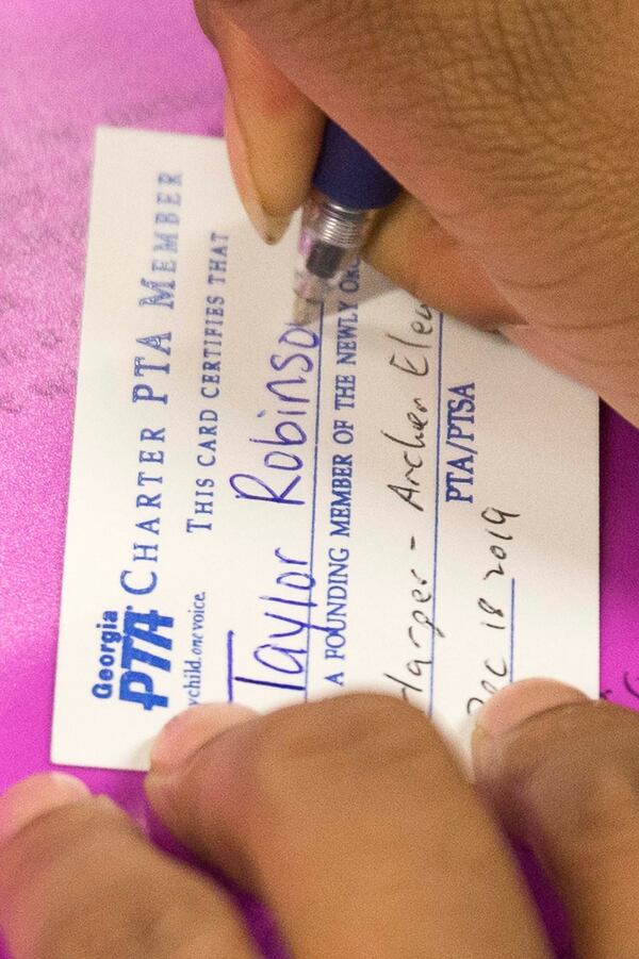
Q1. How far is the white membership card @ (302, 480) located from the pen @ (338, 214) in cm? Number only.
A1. 3.4

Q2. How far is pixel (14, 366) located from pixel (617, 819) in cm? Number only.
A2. 9.3

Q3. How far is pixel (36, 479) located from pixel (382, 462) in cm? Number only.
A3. 4.4

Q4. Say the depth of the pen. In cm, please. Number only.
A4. 18.7

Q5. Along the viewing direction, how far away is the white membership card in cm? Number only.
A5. 19.6

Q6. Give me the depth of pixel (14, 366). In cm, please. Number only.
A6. 20.0

